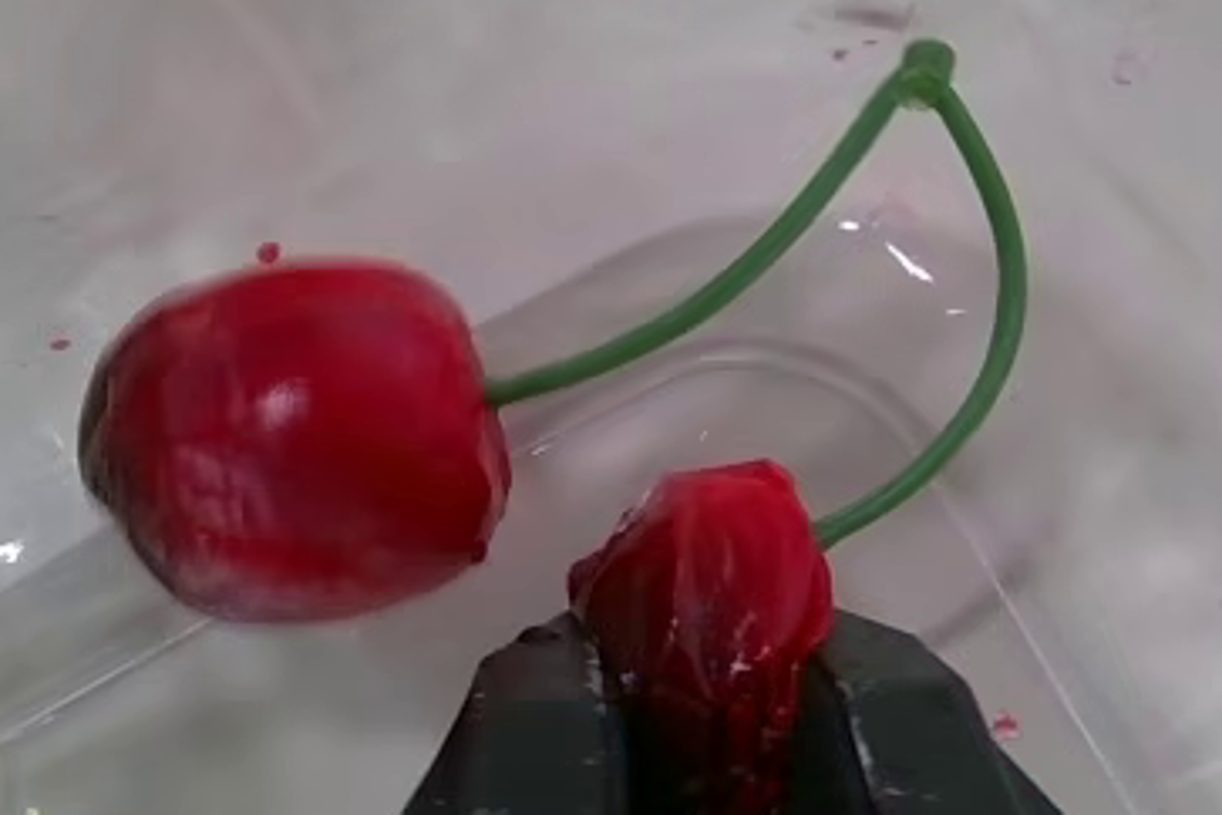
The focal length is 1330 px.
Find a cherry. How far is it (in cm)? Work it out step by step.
Pixel: (291, 446)
Endpoints: (101, 503), (482, 388)
Span in the image = √((482 − 101)² + (503 − 388)²) = 398 px
Physical span ≈ 2.9 cm
Distance = focal length × physical span ÷ span in the image = 1330 × 2.9 ÷ 398 = 9.7 cm
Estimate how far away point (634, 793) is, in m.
0.090
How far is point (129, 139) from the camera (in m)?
0.120
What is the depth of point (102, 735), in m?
0.113
